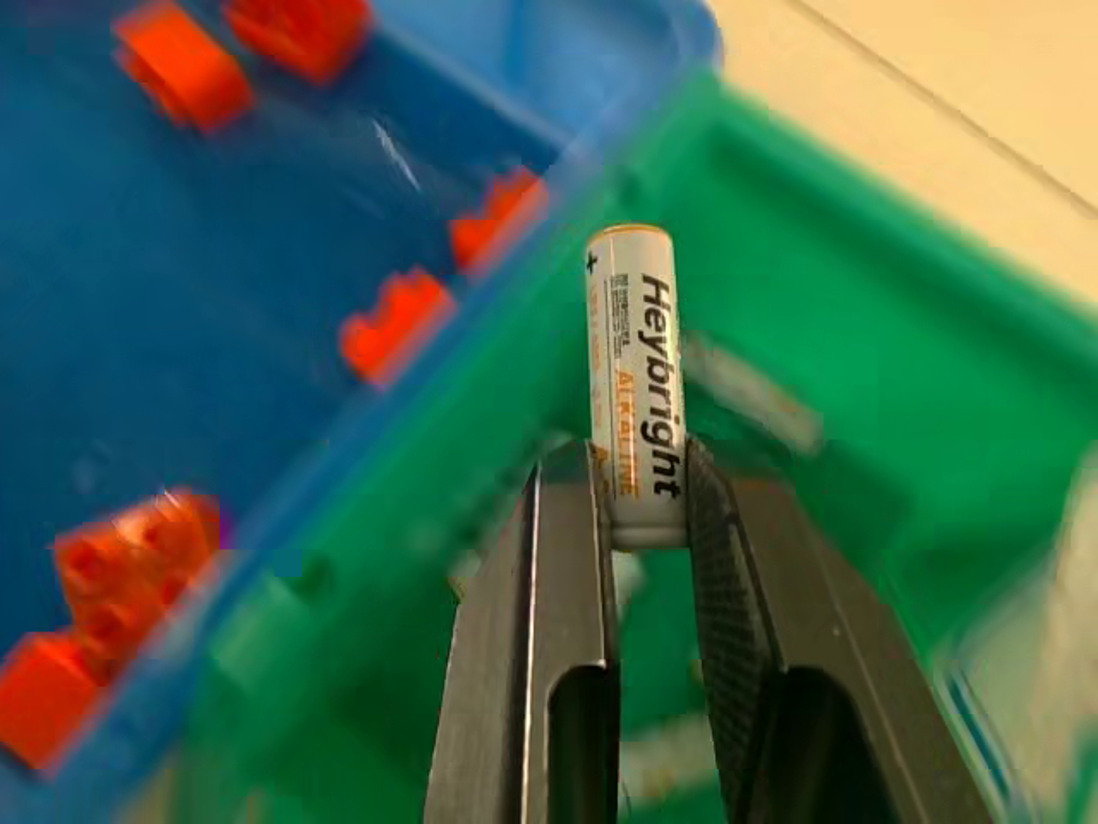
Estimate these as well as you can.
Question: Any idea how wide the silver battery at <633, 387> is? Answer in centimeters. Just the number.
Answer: 1.4

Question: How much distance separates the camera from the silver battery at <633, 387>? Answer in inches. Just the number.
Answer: 3.9

